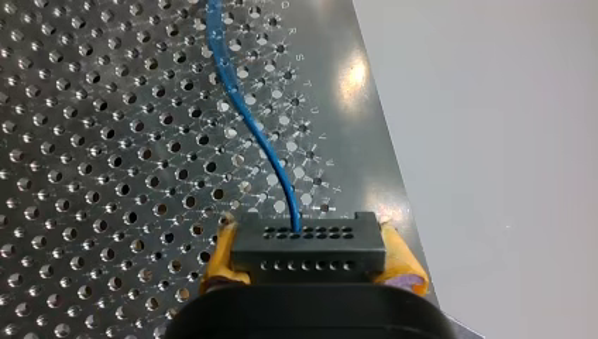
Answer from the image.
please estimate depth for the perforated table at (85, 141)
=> 11.4 inches or so.
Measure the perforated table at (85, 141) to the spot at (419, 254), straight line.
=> Around 9.7 inches.
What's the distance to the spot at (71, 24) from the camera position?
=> Approximately 11.5 inches.
